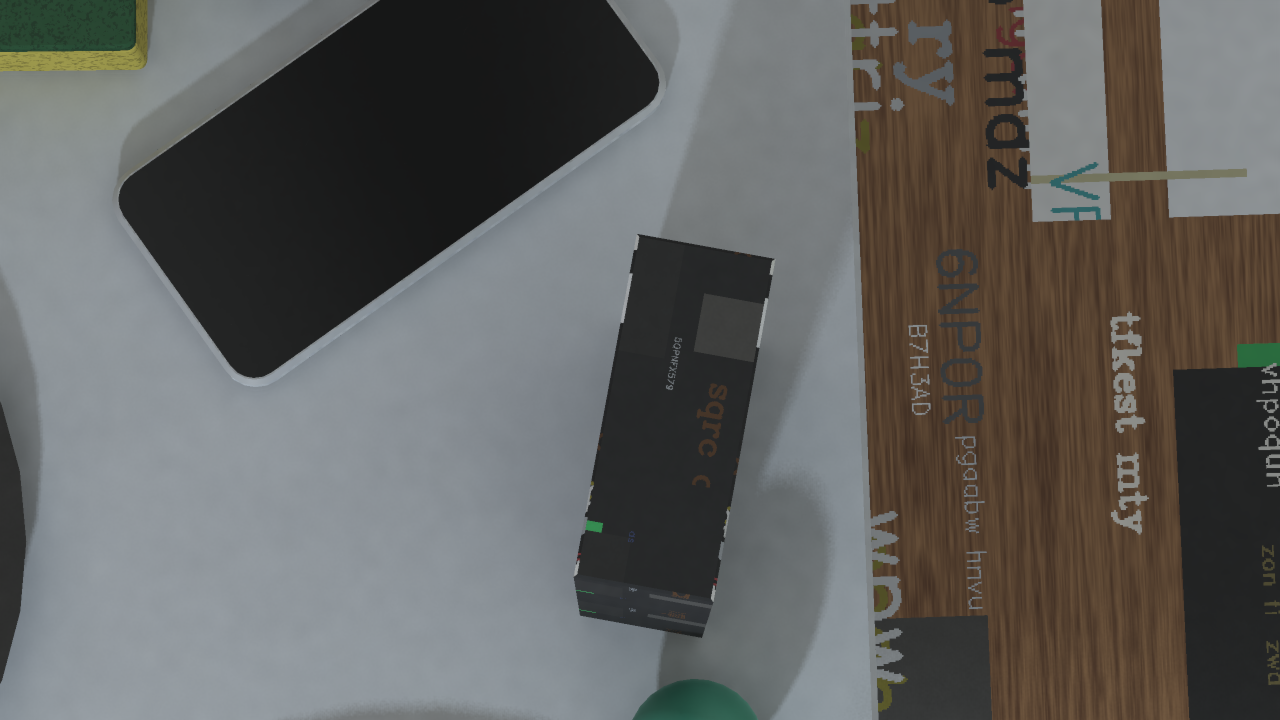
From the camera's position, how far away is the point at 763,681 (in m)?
1.37

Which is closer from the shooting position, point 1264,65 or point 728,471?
point 728,471

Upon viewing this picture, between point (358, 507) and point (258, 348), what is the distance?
0.06m

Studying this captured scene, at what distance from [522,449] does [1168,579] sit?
2.463 feet

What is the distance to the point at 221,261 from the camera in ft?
4.52

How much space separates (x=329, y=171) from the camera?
1.38 m

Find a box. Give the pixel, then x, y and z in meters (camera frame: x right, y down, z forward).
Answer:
(671, 435), at (0.008, 0.019, 1.203)

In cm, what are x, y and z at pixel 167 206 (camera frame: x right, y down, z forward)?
(-13.9, -4.5, 138.0)

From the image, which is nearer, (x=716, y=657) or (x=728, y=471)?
(x=728, y=471)

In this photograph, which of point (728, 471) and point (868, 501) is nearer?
point (728, 471)

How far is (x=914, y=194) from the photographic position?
82.57 inches

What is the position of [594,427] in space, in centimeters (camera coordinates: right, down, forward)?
(-1.3, 2.0, 138.2)

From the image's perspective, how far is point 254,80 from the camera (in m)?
1.39

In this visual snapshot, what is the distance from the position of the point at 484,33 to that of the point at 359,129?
0.153 feet

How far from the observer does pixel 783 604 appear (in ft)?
4.52

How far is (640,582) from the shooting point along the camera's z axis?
1.20 metres

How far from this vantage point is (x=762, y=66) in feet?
4.57

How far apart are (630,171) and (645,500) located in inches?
8.27
